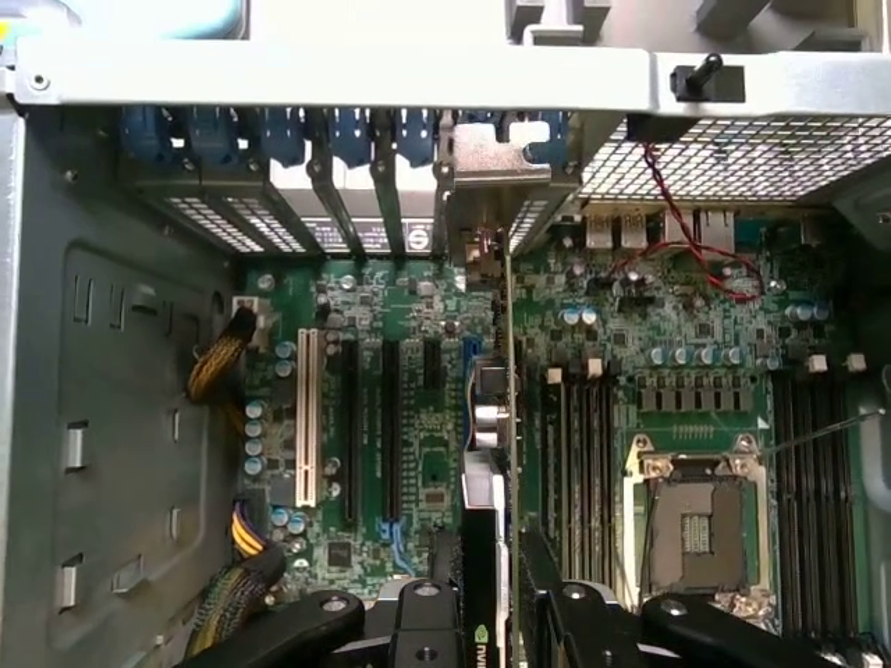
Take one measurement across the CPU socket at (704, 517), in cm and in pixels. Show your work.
Physical size ≈ 7.6 cm
Edges: (624, 517), (766, 517)
Apparent size = 766 - 624 = 142 px
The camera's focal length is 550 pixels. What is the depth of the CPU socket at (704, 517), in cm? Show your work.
Depth = focal length × physical size / apparent size = 550 × 7.6 / 142 = 29.4 cm
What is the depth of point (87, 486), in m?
0.161
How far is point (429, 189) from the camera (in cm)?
18.9
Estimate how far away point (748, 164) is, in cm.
21.3
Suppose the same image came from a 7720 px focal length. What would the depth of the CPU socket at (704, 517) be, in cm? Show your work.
Depth = focal length × physical size / apparent size = 7720 × 7.6 / 142 = 413.2 cm
